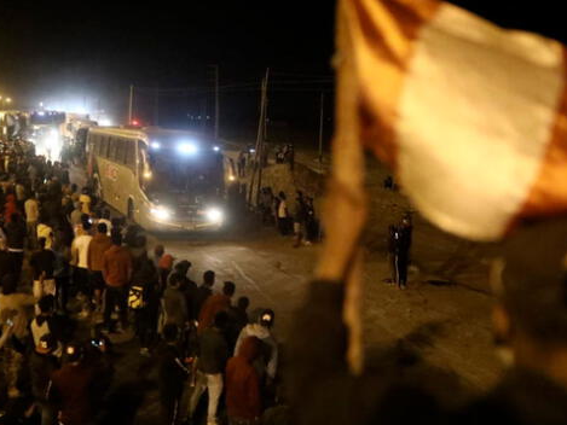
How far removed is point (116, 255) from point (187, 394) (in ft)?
9.80

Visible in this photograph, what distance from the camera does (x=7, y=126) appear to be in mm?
52568

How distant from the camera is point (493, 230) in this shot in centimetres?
214

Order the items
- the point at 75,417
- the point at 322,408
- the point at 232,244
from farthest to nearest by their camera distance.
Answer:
the point at 232,244
the point at 75,417
the point at 322,408

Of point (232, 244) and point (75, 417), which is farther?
point (232, 244)

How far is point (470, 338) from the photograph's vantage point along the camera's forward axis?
12.1 metres

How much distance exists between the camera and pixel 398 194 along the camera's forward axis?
29009 millimetres

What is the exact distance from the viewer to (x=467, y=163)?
7.03 feet

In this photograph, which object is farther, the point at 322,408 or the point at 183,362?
the point at 183,362

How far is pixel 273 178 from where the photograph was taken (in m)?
33.1

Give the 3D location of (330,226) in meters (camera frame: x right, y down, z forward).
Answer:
(0.14, 0.04, 2.04)

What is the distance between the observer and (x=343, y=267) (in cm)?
201

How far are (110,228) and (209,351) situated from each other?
673 centimetres

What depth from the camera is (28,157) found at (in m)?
31.1

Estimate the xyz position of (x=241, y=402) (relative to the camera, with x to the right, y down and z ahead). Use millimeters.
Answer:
(-445, 2002, 7265)

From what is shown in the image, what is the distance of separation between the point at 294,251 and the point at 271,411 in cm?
1224

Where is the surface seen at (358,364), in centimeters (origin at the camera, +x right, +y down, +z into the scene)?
(23, 47, 212)

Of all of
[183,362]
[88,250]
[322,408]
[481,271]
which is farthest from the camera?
[481,271]

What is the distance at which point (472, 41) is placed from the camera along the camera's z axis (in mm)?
2288

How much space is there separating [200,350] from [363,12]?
6.18 m

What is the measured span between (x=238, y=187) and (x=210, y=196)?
4.18 m

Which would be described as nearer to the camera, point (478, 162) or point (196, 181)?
point (478, 162)

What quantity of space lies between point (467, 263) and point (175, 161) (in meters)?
9.21
